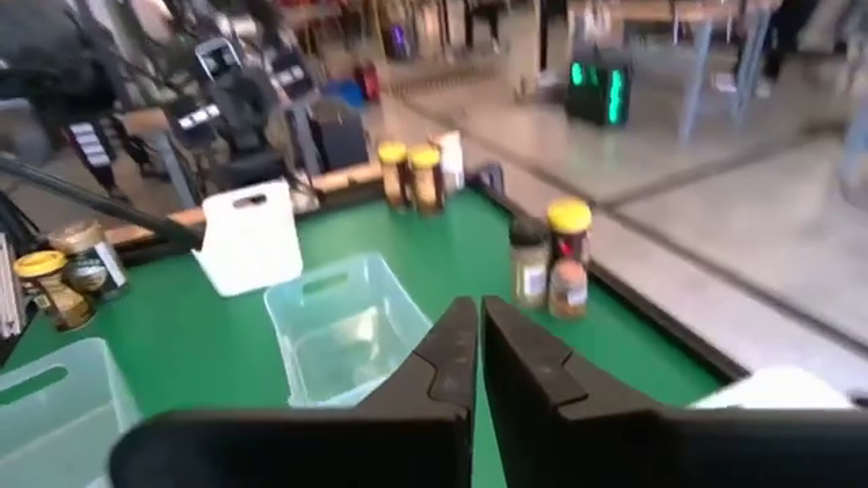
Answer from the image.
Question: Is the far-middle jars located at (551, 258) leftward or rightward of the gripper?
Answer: I'd say right.

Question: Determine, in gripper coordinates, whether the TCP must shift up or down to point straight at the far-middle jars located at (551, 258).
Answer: Move down.

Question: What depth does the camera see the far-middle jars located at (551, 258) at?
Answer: Around 51.5 centimeters.

